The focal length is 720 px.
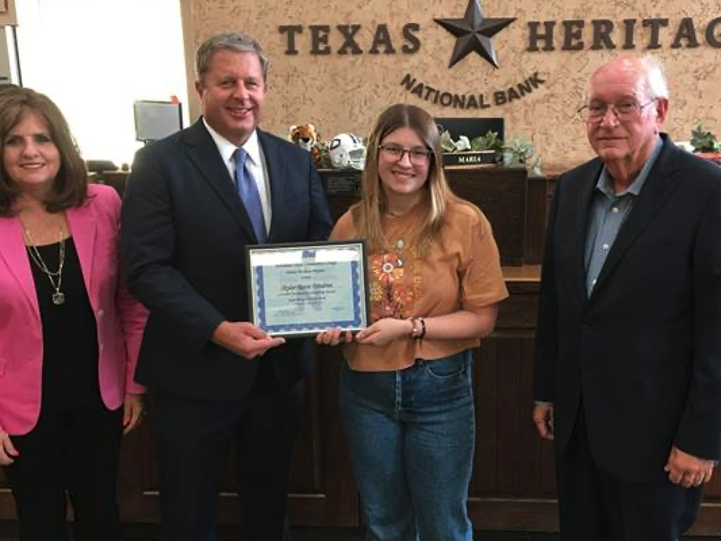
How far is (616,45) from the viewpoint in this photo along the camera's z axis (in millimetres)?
3462

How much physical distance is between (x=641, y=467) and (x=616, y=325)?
0.30 meters

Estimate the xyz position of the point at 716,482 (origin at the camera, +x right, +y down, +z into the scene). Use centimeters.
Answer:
(109, 65, 222)

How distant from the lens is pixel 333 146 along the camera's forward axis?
2.16 m

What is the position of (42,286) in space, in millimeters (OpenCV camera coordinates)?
(-711, 35, 1599)

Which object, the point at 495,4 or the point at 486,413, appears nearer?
the point at 486,413

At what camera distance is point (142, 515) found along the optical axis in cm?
237

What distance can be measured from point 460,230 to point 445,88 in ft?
7.13

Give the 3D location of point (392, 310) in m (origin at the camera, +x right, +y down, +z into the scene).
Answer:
(0.07, 0.09, 1.61)

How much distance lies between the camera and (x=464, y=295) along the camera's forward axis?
161 cm

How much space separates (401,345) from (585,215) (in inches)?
18.8

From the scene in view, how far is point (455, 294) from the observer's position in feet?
5.26

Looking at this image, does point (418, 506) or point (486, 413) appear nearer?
point (418, 506)

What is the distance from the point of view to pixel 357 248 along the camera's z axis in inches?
62.1

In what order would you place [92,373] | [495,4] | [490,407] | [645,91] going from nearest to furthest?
[645,91], [92,373], [490,407], [495,4]

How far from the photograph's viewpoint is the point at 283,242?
5.36 ft

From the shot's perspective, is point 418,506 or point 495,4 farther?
point 495,4

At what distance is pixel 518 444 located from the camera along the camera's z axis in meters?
2.25

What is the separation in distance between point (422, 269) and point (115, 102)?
307cm

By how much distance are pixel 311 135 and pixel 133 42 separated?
2245 mm

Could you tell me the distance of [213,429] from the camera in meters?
1.69

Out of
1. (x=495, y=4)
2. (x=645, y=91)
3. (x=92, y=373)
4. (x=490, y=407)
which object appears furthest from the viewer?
(x=495, y=4)

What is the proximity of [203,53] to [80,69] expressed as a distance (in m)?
2.85
